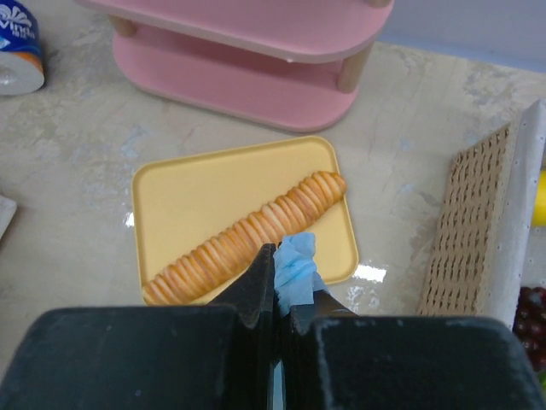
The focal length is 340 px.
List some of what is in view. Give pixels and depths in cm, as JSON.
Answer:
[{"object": "long sliced loaf", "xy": [248, 235], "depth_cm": 45.7}, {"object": "bag", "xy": [296, 257], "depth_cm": 10.6}]

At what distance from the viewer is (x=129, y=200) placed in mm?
498

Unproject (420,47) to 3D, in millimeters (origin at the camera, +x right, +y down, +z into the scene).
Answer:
(238, -276, 563)

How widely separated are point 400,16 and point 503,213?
0.362m

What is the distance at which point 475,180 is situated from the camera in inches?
17.00

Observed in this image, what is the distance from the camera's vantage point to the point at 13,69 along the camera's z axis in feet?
1.591

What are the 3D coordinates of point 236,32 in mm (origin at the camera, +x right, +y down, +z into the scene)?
(-44, -182, 340)

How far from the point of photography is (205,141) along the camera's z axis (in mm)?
520

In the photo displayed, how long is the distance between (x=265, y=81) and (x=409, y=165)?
25.7cm

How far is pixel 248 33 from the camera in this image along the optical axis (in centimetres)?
33.9

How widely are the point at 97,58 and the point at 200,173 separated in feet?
0.897

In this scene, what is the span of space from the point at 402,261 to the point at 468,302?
5.11 inches

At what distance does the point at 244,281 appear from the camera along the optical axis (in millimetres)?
99

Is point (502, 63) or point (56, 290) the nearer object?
point (56, 290)

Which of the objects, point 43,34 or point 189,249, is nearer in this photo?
point 189,249

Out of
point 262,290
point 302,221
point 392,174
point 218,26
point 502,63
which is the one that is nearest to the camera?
point 262,290

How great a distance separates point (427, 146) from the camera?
52.4 cm

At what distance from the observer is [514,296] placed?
11.68 inches
